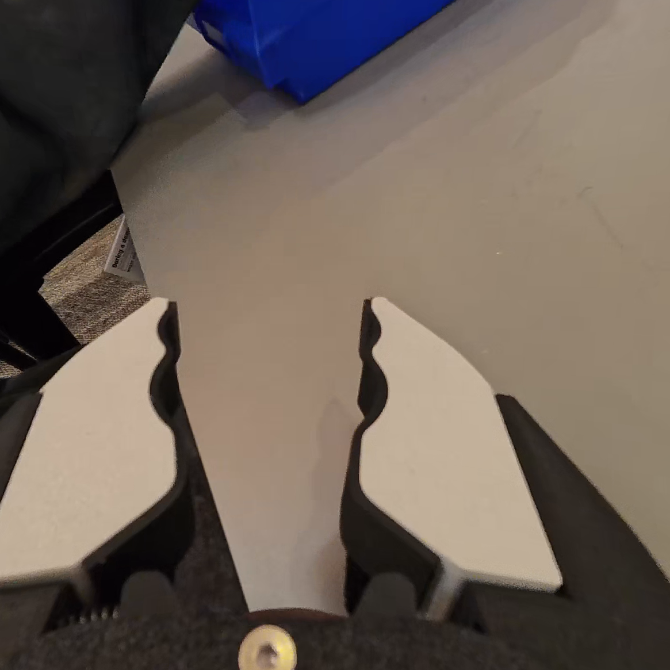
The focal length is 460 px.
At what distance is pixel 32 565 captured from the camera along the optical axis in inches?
2.22

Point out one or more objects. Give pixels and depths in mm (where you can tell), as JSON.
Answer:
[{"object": "small paper card", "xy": [125, 253]}, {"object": "grey tabletop", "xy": [528, 214], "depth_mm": 231}]

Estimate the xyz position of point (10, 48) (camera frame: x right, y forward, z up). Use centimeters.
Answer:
(-19.9, 25.8, 17.5)

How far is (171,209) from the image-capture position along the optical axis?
1.055 ft

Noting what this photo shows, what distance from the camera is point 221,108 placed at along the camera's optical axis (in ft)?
1.229

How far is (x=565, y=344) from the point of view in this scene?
19.3cm

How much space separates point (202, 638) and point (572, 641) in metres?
0.043

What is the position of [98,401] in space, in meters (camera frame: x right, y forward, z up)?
(-0.045, 0.083, -0.013)

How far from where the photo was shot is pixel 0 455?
7.0 cm

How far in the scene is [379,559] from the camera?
2.89 inches

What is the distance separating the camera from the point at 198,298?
266 millimetres

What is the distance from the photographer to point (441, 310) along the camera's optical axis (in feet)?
0.709

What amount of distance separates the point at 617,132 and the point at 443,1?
181 mm
